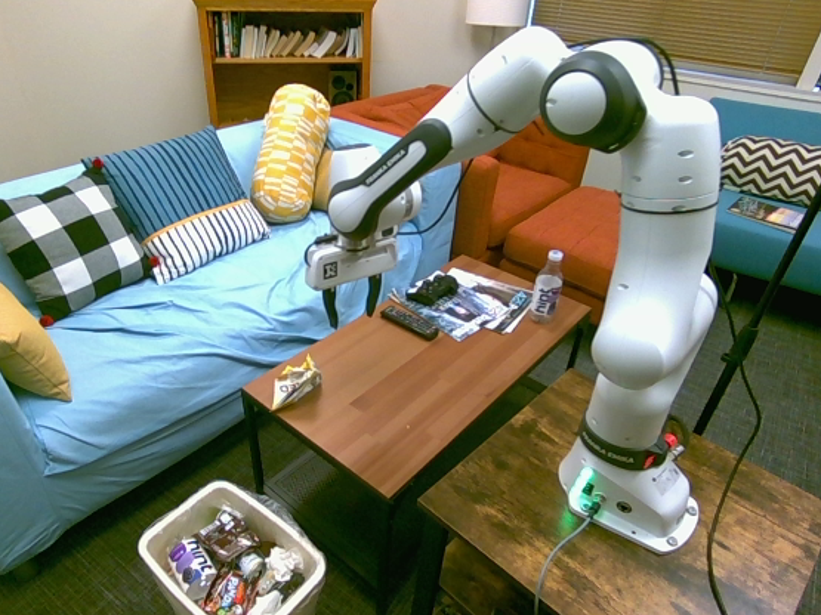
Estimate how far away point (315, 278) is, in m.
1.084
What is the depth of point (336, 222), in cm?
94.7
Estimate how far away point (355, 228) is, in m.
0.935
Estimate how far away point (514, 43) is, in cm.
74.2
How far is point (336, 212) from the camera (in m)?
0.939
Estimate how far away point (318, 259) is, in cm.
107.2
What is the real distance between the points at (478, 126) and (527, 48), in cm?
11.5
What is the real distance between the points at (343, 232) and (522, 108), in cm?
32.7
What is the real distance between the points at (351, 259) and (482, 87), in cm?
43.2
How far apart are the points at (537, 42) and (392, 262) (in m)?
0.524
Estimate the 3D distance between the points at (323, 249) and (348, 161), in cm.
16.5
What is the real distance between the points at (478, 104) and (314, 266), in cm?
42.1
